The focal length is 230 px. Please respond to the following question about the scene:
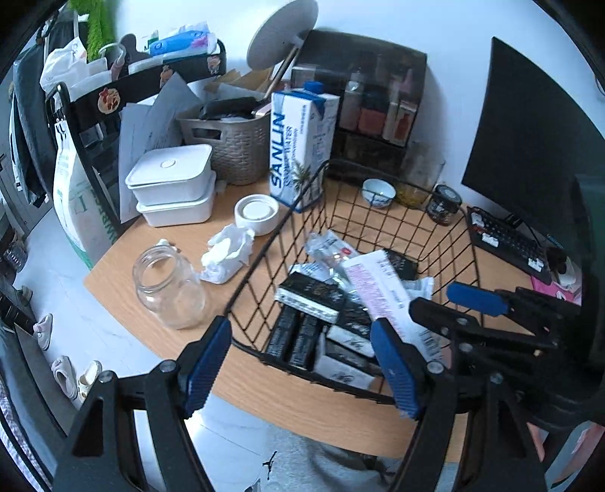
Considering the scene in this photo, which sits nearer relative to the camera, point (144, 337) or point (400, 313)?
point (400, 313)

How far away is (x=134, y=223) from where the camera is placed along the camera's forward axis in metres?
0.37

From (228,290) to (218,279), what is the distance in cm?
2.0

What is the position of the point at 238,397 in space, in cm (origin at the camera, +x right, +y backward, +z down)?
(-6.7, -21.5, 15.3)

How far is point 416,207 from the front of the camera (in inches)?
17.38

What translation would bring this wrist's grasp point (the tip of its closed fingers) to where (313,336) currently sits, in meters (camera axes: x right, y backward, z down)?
(0.013, -0.084, 0.041)

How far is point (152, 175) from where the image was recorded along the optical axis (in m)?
0.29

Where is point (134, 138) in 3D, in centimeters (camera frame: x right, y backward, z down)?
(-28.6, -28.7, -20.5)

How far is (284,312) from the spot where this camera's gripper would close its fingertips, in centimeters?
10.4

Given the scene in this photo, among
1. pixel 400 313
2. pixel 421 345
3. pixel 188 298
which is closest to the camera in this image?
pixel 421 345

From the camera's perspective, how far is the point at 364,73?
0.34m

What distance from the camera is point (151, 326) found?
0.25 m

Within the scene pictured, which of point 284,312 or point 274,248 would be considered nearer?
point 284,312

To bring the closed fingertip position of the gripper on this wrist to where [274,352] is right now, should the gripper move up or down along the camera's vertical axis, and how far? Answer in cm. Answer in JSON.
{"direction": "down", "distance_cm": 5.3}

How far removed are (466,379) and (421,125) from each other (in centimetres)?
56.4

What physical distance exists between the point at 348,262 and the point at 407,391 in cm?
19.1

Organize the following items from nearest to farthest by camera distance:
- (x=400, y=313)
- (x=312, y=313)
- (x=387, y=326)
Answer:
(x=387, y=326) → (x=400, y=313) → (x=312, y=313)

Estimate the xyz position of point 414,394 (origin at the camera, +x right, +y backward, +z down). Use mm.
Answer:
(39, -61, 46)

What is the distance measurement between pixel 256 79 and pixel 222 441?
1204mm

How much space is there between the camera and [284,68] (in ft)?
1.18

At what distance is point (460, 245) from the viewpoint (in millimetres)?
394

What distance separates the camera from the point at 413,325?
189 millimetres

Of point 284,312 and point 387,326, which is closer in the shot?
point 387,326

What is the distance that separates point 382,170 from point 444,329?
389 millimetres

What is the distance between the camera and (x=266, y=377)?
9.17 inches

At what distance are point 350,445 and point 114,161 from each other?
1.761 ft

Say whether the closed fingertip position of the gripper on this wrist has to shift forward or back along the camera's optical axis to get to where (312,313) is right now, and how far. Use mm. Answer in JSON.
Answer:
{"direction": "forward", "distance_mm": 88}
